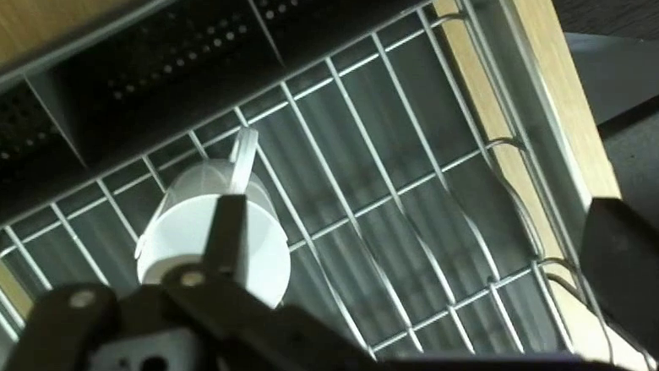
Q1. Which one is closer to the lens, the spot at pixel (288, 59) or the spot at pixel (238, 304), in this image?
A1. The spot at pixel (238, 304).

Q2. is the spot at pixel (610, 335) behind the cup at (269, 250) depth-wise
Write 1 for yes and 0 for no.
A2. 1

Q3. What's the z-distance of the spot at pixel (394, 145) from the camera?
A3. 397 mm.

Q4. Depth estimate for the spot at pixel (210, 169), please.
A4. 341 mm.

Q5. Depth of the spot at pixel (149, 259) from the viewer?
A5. 277 mm.

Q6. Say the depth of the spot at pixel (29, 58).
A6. 245 mm.

